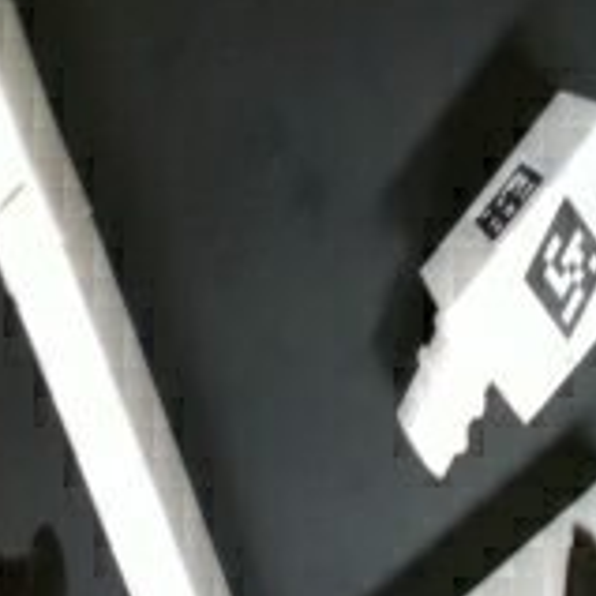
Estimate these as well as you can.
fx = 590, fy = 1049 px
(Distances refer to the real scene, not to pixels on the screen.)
spatial distance the spot at (432, 39) to the spot at (320, 144):
46 mm
range to the spot at (31, 470):
235 mm
the spot at (24, 342) depth value:
227 mm
the spot at (504, 73) depth estimate:
218 mm
